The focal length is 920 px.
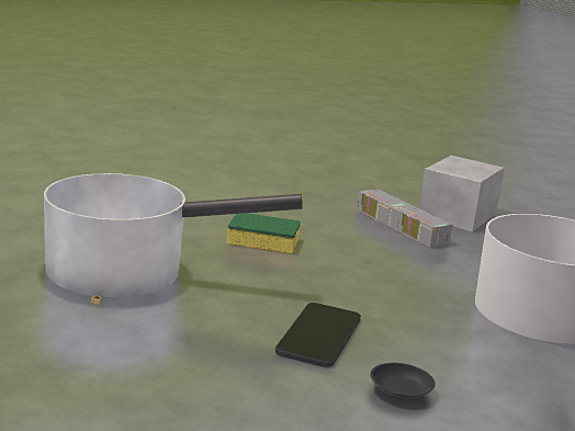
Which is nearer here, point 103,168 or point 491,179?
point 491,179

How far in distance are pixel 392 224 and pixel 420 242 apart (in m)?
0.07

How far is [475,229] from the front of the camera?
1660mm

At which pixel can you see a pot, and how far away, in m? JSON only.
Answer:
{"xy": [126, 244], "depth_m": 1.229}

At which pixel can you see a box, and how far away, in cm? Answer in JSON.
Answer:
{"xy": [462, 191], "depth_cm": 163.6}

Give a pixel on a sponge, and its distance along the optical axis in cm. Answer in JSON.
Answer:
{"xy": [263, 233], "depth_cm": 146.0}

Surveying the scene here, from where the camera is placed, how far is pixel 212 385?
41.86 inches

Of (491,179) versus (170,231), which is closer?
(170,231)

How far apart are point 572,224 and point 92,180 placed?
72.3 centimetres

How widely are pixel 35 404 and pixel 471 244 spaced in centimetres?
85.4

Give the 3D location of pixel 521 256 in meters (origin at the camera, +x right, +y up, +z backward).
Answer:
(0.312, -0.054, -1.244)

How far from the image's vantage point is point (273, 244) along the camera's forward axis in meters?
1.46

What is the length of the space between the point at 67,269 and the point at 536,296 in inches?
24.97

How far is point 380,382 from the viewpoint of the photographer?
1.10m

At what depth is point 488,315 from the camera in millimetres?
1308

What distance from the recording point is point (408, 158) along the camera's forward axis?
206.4 centimetres

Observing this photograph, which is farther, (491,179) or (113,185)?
(491,179)

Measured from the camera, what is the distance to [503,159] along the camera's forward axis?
2.13 m

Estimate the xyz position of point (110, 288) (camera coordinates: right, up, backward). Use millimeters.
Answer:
(-242, -100, -1248)

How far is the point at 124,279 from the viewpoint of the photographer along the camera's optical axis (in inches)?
49.12
